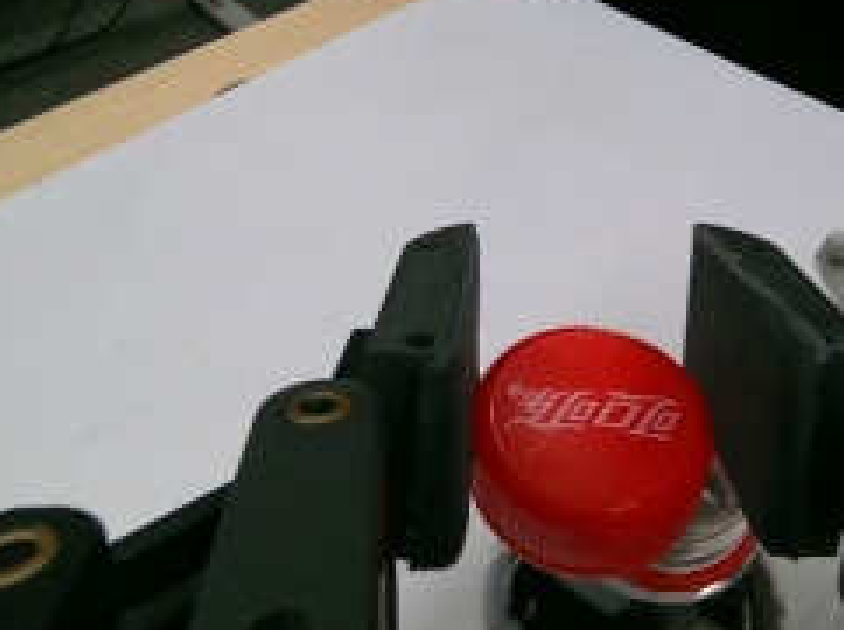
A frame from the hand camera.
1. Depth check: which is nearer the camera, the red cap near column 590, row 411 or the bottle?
red cap
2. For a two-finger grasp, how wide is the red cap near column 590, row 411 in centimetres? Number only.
2.8
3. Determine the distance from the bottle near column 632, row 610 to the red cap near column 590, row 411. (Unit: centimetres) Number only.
5.8
